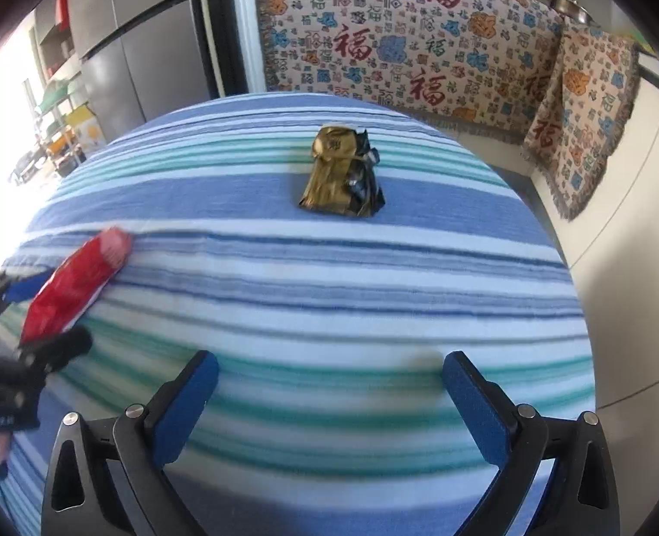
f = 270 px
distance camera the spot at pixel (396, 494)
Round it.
~0.08 m.
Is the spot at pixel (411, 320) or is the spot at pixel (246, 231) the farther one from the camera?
The spot at pixel (246, 231).
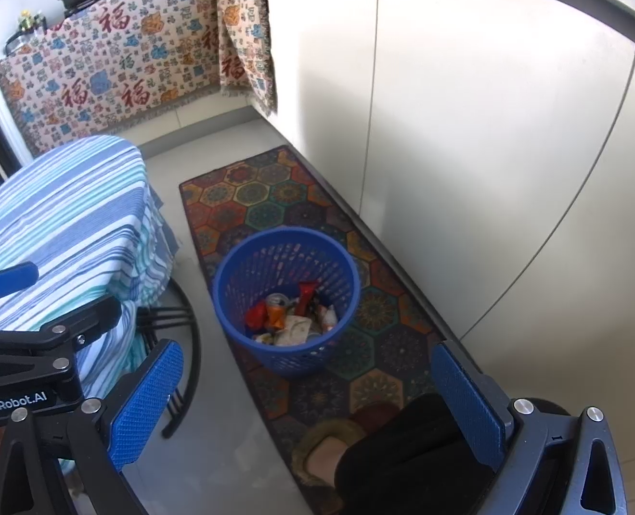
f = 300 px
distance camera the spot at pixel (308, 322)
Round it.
~0.64 m.
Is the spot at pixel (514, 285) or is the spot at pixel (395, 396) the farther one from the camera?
The spot at pixel (395, 396).
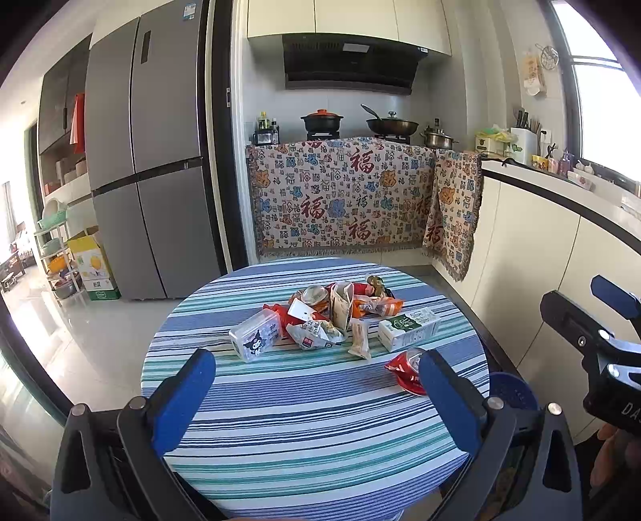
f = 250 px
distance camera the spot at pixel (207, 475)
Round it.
~0.21 m.
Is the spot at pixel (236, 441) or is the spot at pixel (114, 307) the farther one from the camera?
The spot at pixel (114, 307).
